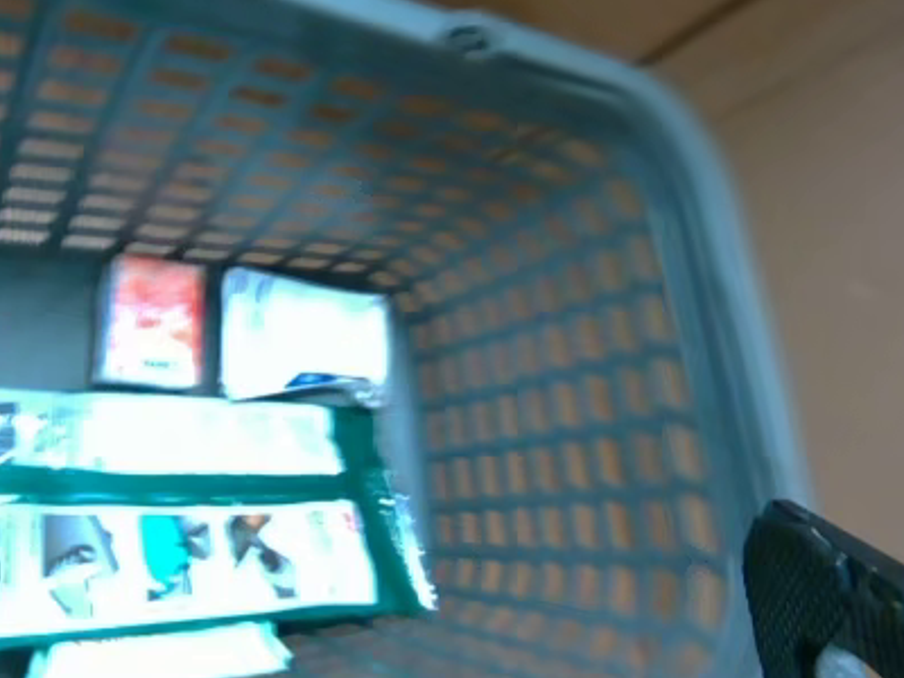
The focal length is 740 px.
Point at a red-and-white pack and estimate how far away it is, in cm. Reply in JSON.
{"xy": [152, 319], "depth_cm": 42.8}
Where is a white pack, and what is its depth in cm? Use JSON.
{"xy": [306, 337], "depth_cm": 48.2}
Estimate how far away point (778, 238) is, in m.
0.57
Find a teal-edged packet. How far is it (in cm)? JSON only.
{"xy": [123, 489], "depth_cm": 37.9}
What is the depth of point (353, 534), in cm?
44.0
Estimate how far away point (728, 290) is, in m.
0.36
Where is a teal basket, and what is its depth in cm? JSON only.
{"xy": [642, 351], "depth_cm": 39.0}
